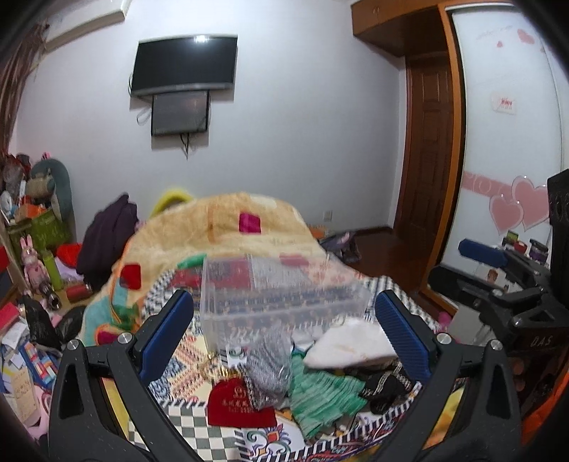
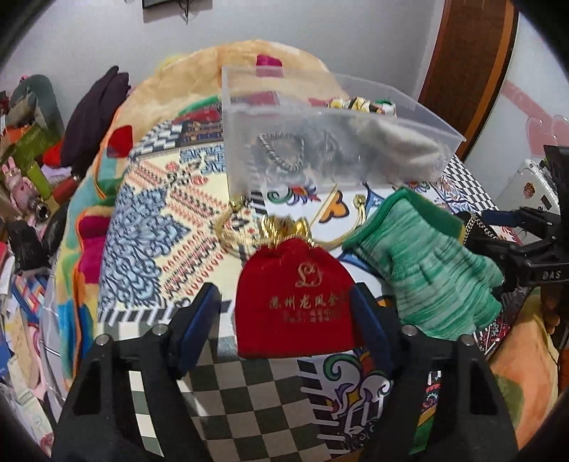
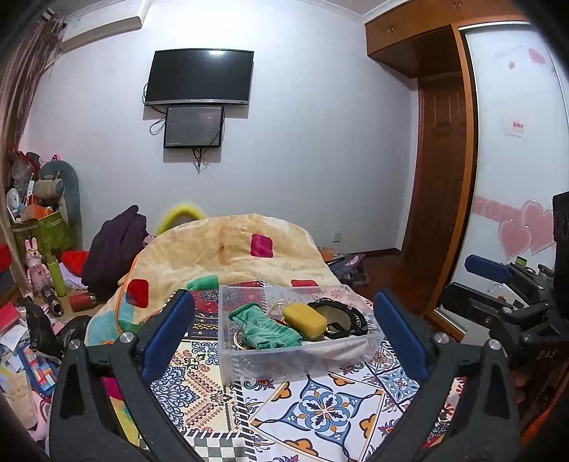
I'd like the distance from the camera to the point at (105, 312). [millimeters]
441 mm
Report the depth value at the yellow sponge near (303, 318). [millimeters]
296 mm
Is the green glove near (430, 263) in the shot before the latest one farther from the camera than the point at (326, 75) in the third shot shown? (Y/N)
N
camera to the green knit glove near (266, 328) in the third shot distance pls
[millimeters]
295 mm
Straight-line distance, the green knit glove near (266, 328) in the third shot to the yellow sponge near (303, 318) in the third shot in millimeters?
57 mm
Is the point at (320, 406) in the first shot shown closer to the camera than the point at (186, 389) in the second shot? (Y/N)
N
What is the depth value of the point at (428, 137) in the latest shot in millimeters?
1715 mm
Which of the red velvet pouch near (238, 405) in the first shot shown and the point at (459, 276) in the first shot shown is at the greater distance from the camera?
the red velvet pouch near (238, 405) in the first shot shown
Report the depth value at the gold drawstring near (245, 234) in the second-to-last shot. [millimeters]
151 mm
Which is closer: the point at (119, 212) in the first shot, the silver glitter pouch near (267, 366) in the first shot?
the silver glitter pouch near (267, 366) in the first shot
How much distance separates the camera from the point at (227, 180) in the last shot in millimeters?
1488 mm
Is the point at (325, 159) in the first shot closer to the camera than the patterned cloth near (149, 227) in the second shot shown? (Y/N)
N
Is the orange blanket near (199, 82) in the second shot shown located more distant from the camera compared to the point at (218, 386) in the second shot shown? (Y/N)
Y
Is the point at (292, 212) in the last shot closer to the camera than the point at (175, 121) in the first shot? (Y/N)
N
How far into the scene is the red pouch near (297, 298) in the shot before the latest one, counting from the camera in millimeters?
107 mm
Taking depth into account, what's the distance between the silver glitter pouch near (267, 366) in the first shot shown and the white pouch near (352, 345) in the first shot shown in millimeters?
100 mm
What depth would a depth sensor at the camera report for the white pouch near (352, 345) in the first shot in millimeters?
219 mm
